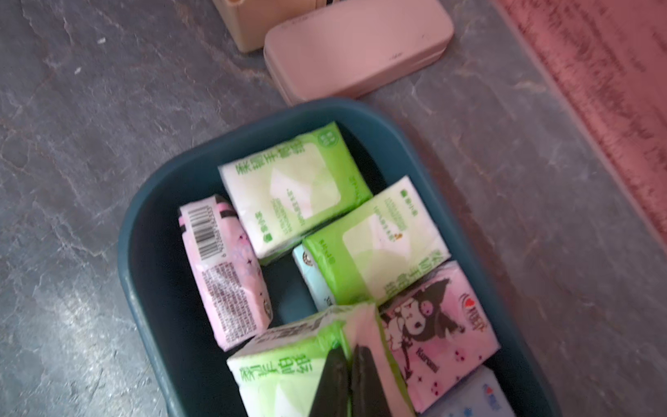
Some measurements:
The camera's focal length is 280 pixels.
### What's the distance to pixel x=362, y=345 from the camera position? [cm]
9.3 centimeters.

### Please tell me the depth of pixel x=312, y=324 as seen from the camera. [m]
0.114 meters.

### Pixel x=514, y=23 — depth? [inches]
12.4 inches.

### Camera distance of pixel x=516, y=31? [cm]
29.4 centimeters.

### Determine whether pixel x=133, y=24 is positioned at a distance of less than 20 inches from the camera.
Yes.

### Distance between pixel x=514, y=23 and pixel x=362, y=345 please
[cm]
39.2 centimeters.

